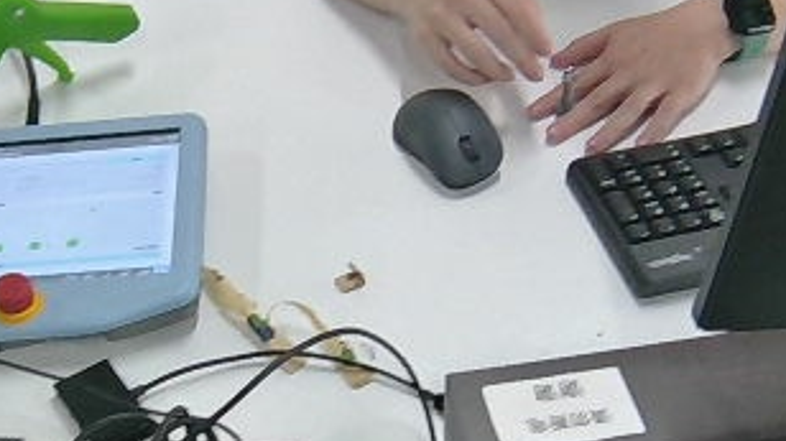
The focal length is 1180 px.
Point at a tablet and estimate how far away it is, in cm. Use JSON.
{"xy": [3, 223], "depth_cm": 87.2}
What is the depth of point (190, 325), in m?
0.82
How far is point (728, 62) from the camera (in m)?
0.97
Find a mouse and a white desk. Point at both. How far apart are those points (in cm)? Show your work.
Mouse: pixel (445, 141), depth: about 89.3 cm
White desk: pixel (299, 85), depth: about 100.0 cm
Offset in the image plane: about 12.8 cm
Depth offset = 100.0 - 89.3 = 10.7 cm
Straight-line distance = sqrt(offset in the image plane^2 + depth offset^2) = sqrt(12.8^2 + 10.7^2) = 16.7 cm
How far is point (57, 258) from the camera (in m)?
0.84
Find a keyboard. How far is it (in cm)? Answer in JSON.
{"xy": [680, 202], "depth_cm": 83.8}
